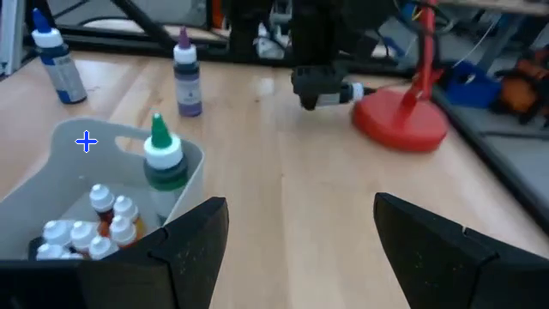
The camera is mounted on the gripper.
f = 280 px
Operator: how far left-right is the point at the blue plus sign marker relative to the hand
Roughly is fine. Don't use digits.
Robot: nineteen centimetres left
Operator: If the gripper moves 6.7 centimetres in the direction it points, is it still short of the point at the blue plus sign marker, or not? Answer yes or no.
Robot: yes
